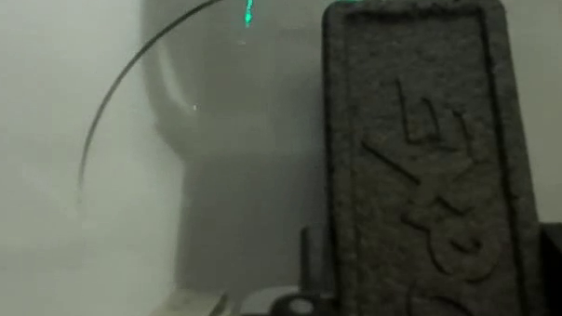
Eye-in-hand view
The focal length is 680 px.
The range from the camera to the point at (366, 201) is 156 mm.
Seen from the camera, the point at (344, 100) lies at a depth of 166 mm.
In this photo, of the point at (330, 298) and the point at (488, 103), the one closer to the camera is the point at (330, 298).
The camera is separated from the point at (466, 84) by 169 mm.
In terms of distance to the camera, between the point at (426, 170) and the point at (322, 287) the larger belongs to the point at (426, 170).
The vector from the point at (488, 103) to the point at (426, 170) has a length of 25 mm.
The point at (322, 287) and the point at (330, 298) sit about 7 mm from each other.
